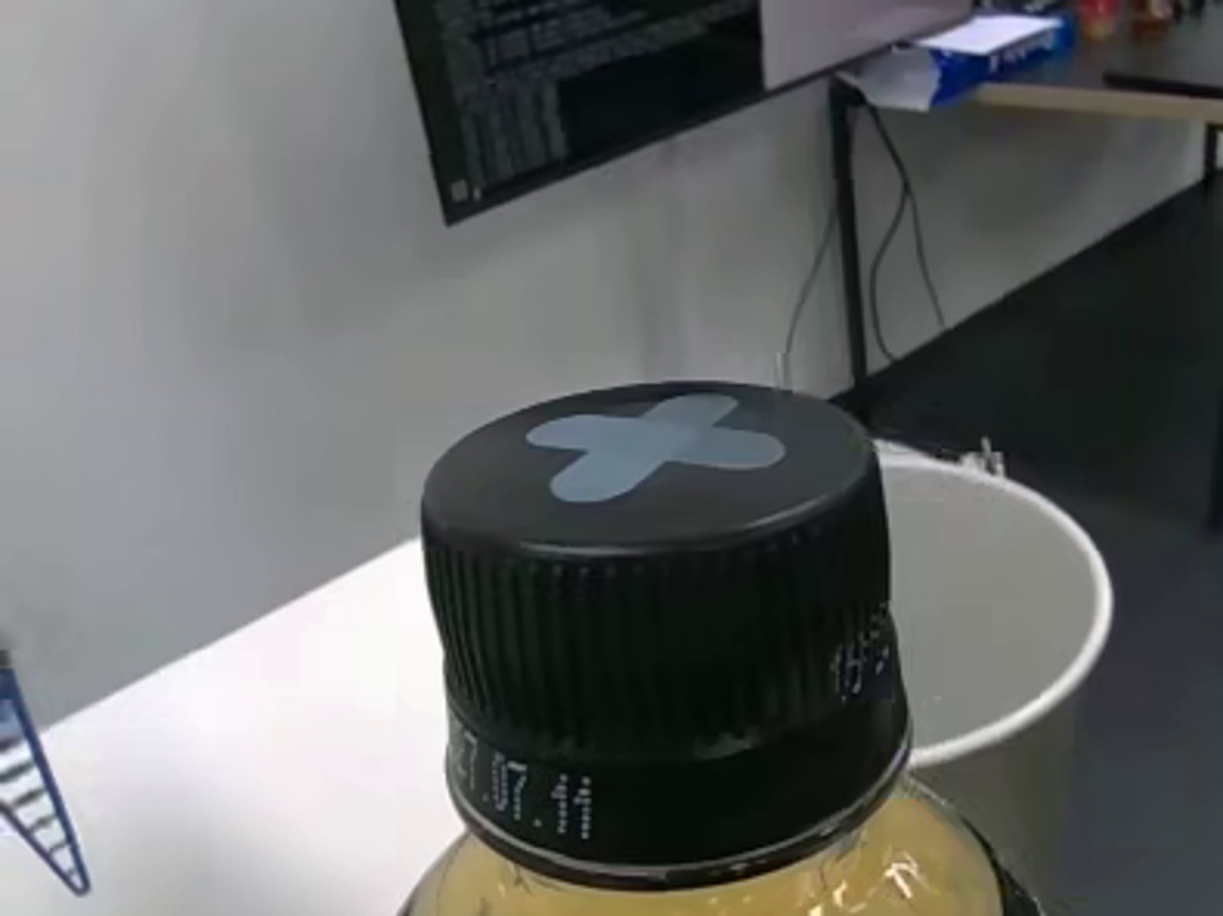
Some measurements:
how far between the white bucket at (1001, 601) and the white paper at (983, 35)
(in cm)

Approximately 174.9 cm

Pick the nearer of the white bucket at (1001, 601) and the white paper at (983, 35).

The white bucket

